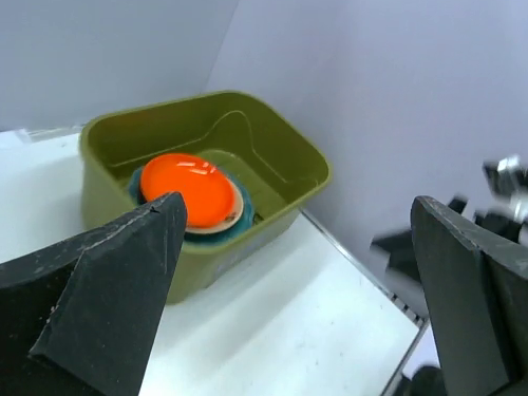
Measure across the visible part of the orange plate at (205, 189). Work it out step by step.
Physical span ≈ 14.7 cm
Opposite edges: (149, 163), (228, 213)
Span in the image = √((228 - 149)² + (213 - 163)²) = 93 px
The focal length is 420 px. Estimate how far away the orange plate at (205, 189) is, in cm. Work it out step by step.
Distance = focal length · physical span / span in the image = 420 · 14.7 / 93 = 66.4 cm
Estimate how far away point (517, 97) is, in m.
0.67
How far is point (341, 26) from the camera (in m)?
0.80
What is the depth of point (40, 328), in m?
0.07
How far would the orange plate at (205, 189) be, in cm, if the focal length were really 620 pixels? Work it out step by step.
Distance = focal length · physical span / span in the image = 620 · 14.7 / 93 = 98.0 cm
